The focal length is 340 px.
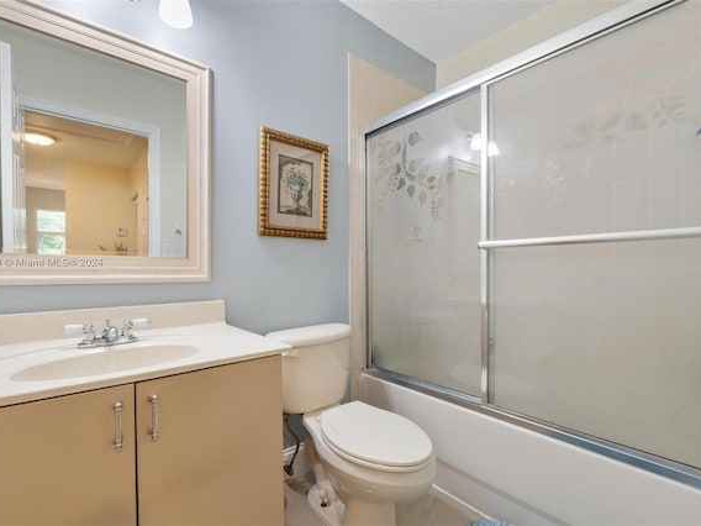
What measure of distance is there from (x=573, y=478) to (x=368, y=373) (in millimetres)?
1020

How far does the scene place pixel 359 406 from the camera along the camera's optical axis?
4.66 ft

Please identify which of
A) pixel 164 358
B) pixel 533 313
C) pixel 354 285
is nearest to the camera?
pixel 164 358

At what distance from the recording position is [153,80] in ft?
4.19

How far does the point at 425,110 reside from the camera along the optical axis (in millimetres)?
1718

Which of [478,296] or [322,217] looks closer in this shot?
[478,296]

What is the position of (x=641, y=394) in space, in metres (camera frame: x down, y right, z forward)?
(0.42, 0.94, 1.13)

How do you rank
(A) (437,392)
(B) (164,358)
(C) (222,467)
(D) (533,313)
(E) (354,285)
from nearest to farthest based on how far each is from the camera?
(C) (222,467) < (B) (164,358) < (D) (533,313) < (A) (437,392) < (E) (354,285)

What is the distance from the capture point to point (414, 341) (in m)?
1.78

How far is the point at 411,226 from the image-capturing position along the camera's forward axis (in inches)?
70.2

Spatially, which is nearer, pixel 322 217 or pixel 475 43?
pixel 322 217

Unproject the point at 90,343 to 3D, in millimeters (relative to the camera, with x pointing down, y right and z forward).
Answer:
(249, -804, 1024)

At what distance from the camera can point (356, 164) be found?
1950 mm

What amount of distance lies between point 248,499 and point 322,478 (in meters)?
0.63

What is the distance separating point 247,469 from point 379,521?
1.75 feet

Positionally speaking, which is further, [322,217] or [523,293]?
[322,217]

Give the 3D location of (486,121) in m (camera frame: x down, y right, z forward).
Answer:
(-0.59, 0.57, 1.44)

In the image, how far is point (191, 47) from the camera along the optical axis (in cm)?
135

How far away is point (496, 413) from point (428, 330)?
46 cm

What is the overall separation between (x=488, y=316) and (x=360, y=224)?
87 centimetres

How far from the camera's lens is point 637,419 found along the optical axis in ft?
3.72

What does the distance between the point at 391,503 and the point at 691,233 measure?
1200 millimetres

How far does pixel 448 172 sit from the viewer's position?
1.62 meters
